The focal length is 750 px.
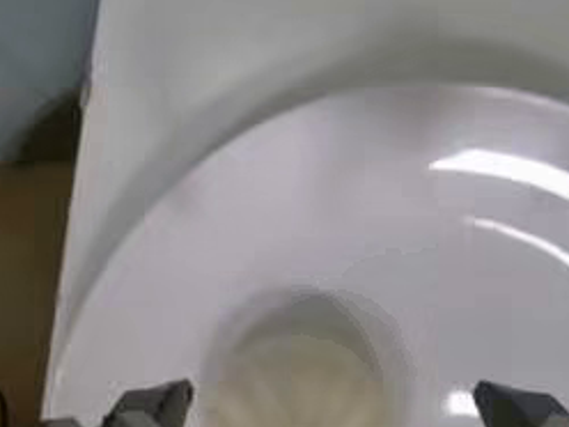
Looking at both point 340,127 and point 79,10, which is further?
point 79,10

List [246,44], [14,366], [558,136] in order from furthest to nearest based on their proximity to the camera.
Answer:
1. [14,366]
2. [246,44]
3. [558,136]

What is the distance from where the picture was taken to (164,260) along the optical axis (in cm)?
30.7

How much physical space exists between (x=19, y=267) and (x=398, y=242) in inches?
34.61

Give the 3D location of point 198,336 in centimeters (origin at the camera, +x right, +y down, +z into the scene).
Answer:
(-3.6, 5.2, 31.8)

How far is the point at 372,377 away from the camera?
0.299 metres

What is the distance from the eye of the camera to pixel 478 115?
11.73 inches

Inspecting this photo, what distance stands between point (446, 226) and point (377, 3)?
0.101 meters

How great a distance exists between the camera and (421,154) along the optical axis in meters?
0.305

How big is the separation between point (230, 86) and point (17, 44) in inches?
24.21

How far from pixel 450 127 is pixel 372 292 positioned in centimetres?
7.6

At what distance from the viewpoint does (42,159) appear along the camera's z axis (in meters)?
1.080

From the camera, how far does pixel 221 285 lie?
0.315 metres

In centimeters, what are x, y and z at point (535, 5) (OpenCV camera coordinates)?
(10.9, -9.0, 32.2)

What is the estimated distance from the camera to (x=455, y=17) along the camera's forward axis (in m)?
0.324

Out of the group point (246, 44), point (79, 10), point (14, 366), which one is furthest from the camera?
point (14, 366)

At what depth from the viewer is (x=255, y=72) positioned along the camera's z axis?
1.078ft

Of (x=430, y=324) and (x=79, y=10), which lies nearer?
(x=430, y=324)

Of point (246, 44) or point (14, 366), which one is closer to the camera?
point (246, 44)

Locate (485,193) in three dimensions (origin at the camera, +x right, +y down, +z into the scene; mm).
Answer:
(83, -8, 308)

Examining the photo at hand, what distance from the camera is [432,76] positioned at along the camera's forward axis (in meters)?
0.324

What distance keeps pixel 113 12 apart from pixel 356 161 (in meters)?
0.127

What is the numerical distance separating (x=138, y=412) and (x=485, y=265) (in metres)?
0.179
